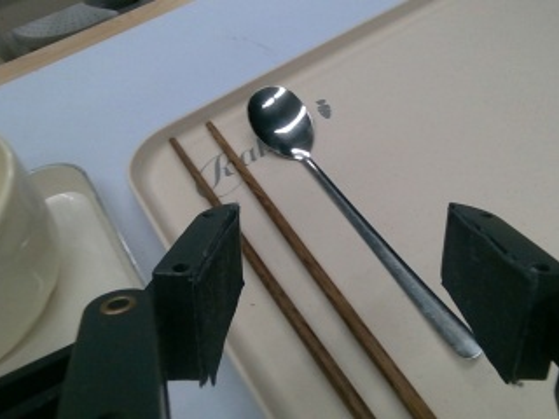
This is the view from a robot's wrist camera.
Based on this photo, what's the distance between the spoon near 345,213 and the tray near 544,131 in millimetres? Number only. 124
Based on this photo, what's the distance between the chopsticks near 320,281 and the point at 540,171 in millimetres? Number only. 129
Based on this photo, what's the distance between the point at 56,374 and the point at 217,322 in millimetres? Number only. 30
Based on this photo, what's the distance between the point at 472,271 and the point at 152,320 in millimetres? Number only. 70
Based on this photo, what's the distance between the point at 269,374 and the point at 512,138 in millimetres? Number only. 179
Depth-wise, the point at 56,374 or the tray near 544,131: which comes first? point at 56,374
